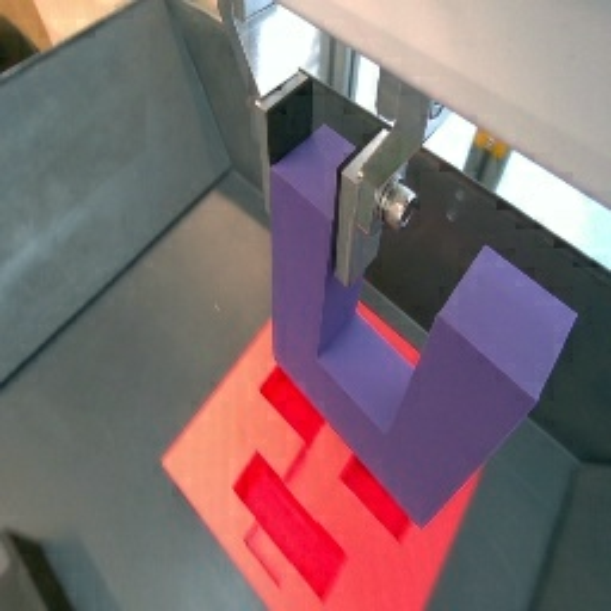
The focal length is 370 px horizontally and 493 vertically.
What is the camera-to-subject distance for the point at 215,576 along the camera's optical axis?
0.35 meters

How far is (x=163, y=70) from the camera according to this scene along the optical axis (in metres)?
0.53

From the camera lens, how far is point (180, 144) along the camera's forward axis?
0.54m

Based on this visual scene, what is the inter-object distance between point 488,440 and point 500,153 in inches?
13.41

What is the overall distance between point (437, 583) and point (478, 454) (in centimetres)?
28.8

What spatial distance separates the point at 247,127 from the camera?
53.1cm

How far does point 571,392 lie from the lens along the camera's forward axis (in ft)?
1.24

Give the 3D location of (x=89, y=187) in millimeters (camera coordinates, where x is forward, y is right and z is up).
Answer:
(476, -270, 114)

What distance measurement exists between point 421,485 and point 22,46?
1568mm

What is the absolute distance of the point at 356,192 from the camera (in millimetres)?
109

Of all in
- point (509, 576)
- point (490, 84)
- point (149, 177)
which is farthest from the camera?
point (149, 177)

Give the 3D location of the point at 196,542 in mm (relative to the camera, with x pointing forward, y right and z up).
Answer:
(362, -100, -175)

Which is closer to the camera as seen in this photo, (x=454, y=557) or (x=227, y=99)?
(x=454, y=557)

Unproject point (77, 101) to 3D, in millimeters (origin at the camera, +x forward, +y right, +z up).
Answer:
(470, -282, 195)

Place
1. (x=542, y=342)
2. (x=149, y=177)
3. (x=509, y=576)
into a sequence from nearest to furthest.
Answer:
(x=542, y=342) → (x=509, y=576) → (x=149, y=177)

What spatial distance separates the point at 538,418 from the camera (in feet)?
1.34

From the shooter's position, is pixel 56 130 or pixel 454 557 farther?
pixel 56 130

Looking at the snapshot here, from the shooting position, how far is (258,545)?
0.32 meters

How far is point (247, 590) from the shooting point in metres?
0.35

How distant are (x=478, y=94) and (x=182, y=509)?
0.39 meters

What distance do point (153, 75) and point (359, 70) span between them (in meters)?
0.28

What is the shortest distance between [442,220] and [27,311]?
19.15 inches

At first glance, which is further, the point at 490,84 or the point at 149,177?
the point at 149,177
